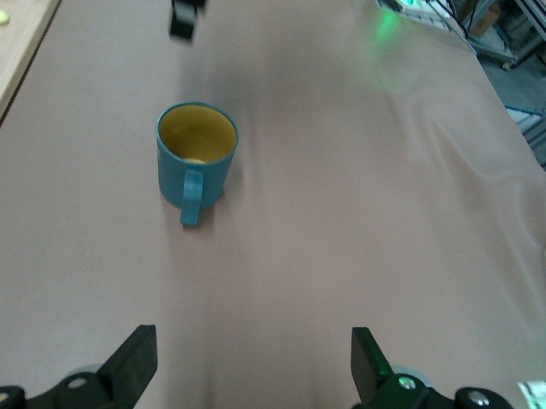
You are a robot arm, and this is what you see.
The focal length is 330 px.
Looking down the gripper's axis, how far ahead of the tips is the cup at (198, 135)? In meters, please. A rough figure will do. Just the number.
0.23
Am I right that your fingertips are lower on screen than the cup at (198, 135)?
yes
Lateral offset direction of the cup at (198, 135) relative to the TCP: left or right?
left
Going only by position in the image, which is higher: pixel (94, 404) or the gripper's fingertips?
the gripper's fingertips
